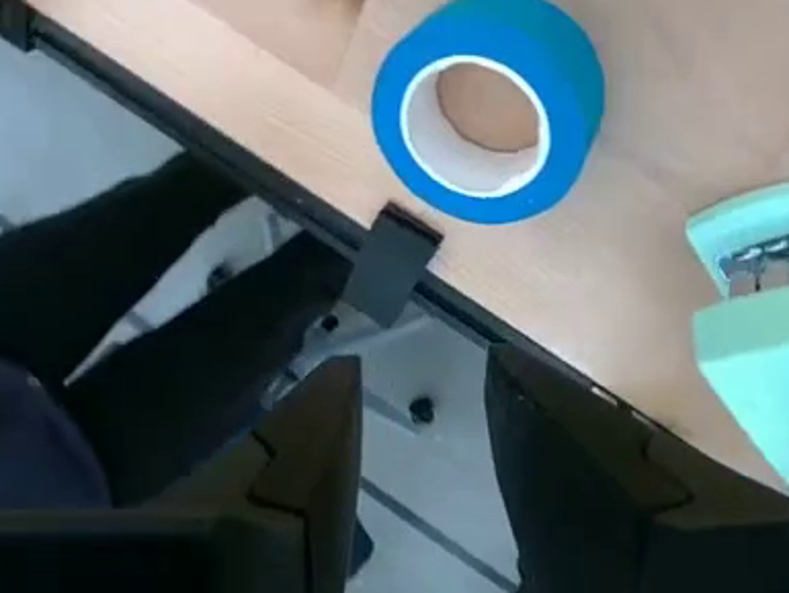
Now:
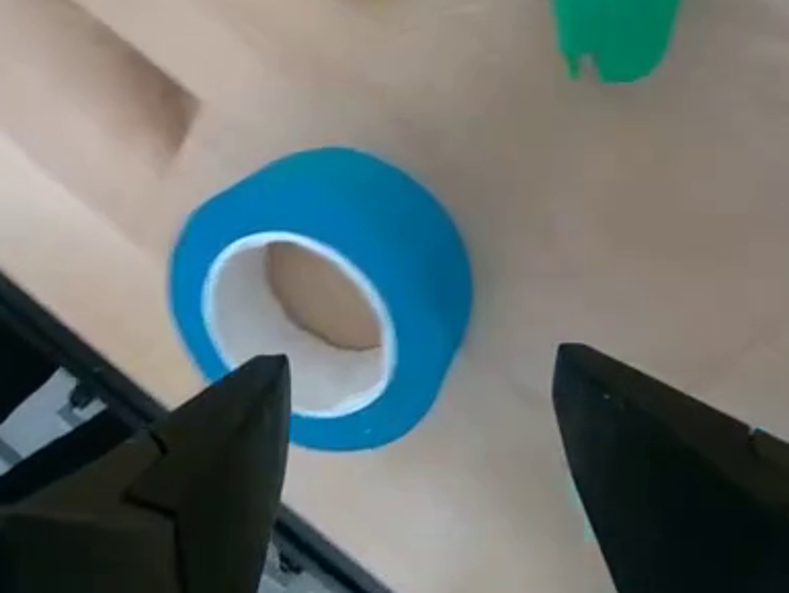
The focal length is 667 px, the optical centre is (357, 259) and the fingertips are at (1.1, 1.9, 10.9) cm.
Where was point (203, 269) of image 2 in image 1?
[400, 93]
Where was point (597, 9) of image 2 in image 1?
out of view
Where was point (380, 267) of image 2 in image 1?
[536, 76]
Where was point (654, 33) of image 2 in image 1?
out of view
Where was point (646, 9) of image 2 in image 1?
out of view
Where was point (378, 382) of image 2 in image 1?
[534, 165]
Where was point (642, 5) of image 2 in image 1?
out of view
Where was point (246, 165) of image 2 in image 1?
[418, 13]
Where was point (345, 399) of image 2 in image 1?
[508, 181]
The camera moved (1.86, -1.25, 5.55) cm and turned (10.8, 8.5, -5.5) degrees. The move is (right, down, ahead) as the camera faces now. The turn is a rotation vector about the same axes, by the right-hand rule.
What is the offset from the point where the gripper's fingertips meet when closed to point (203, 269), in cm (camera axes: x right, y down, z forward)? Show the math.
In image 1: (400, 93)
Lens distortion: small
Corrected for the turn = (400, 93) rotated by (-10.8, -8.5, 5.5) degrees = (310, 222)
Shift in x = 310 - 203 = 107 px
Pixels from centre = 310 - 357 = -47 px
Depth = (focal length * move right - pixels from centre * move ahead) / shift = (667 * 1.86 - (-47) * 5.55) / 107 = (1240.62 - (-260.85)) / 107 = 1501.47 / 107 = 14.0 cm
Right of the camera = (x - centre x) * depth / focal length = (203 - 357) * 14.0 / 667 = -3.2 cm
Down from the camera = (y - centre y) * depth / focal length = (269 - 259) * 14.0 / 667 = 0.2 cm
From the fingertips = (right, down, depth) - fingertips = (-3.2, 0.2, 14.0) - (1.1, 1.9, 10.9) = (-4.3, -1.7, 3.1) cm
Between the fingers? no
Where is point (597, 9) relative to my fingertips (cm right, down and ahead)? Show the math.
In image 1: out of view, so can't triangulate
Depth ~ 10.1 cm
Right of the camera = (x - centre x) * depth / focal length = (597 - 357) * 10.1 / 667 = 3.6 cm
Down from the camera = (y - centre y) * depth / focal length = (9 - 259) * 10.1 / 667 = -3.8 cm
From the fingertips = (right, down, depth) - fingertips = (3.6, -3.8, 10.1) - (1.1, 1.9, 10.9) = (2.5, -5.7, -0.8) cm
Between the fingers? no
